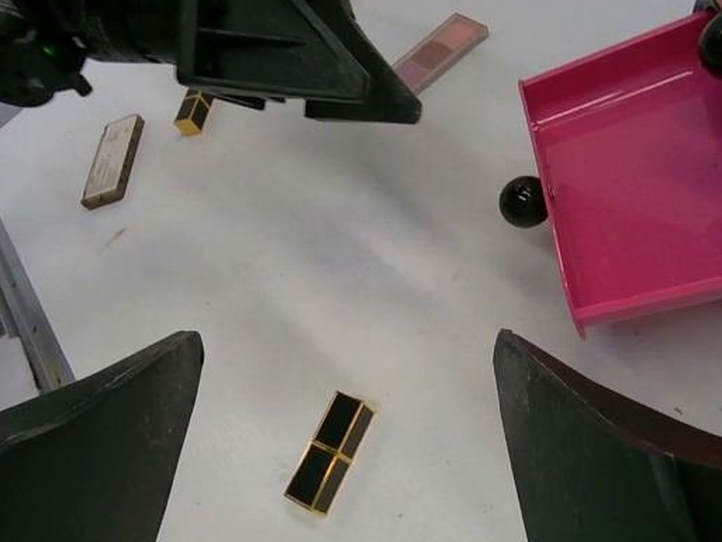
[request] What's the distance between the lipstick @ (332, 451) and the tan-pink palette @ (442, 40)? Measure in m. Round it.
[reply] Approximately 0.40 m.
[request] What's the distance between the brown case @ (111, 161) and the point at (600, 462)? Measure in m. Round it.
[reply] Approximately 0.67 m.
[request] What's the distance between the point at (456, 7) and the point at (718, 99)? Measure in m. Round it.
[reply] Approximately 0.33 m.
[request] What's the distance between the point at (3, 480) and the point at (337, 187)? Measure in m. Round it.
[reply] Approximately 0.44 m.
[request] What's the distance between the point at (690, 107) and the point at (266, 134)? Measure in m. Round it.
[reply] Approximately 0.39 m.
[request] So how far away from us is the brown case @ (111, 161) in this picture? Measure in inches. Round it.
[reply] Its depth is about 25 in.
